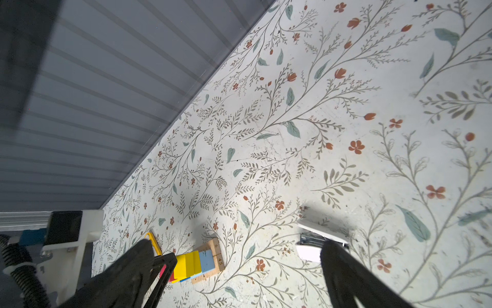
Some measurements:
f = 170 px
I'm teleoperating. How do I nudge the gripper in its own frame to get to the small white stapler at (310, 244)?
right: 9.1 cm, down: 10.3 cm, forward: 7.7 cm
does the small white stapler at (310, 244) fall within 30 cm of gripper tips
yes
